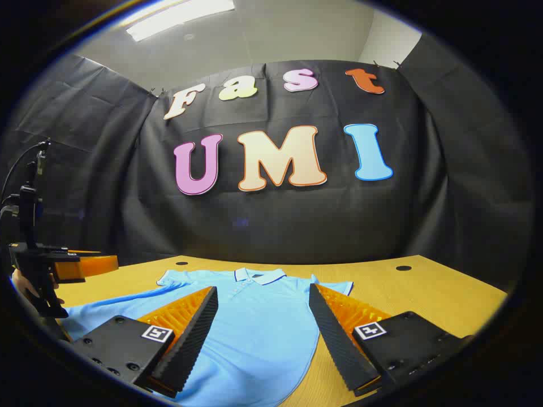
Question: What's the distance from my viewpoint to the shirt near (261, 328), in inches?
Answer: 9.6 in

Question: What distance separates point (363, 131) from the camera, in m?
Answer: 0.649 m

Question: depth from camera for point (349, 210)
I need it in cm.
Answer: 64.5 cm

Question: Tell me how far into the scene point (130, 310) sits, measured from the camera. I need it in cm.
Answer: 21.8 cm

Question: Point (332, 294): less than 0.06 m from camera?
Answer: nope

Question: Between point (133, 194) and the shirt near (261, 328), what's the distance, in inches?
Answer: 40.3 in

